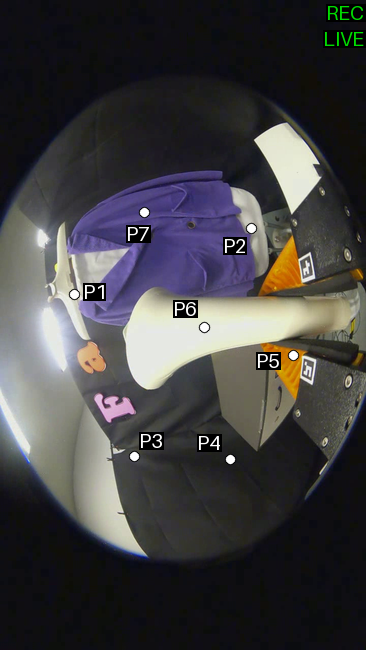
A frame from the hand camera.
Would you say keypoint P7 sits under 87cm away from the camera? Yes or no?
Yes
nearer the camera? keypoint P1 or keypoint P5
Keypoint P5
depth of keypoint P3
91cm
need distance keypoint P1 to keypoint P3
127cm
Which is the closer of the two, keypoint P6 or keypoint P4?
Keypoint P6
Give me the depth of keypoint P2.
45cm
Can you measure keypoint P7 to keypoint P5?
46cm
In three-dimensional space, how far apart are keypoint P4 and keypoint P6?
123cm
